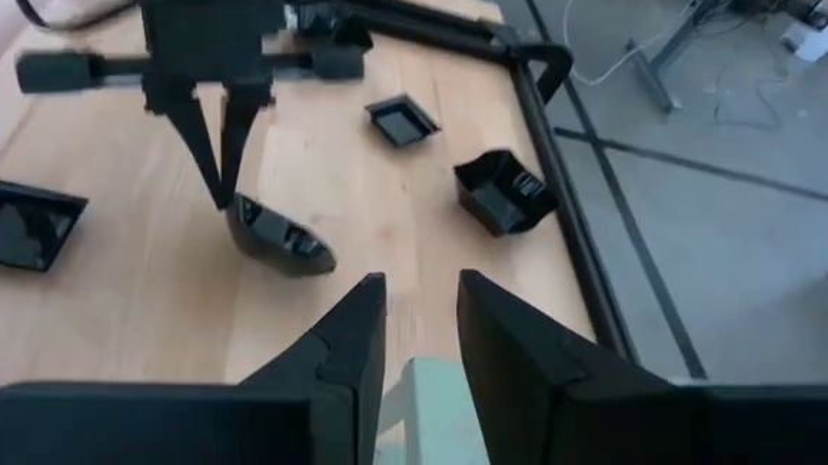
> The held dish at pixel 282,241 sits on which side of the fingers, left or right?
left
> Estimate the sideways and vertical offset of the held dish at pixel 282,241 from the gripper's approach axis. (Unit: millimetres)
left 68, then down 66
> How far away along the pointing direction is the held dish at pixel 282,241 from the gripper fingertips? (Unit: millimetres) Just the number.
173
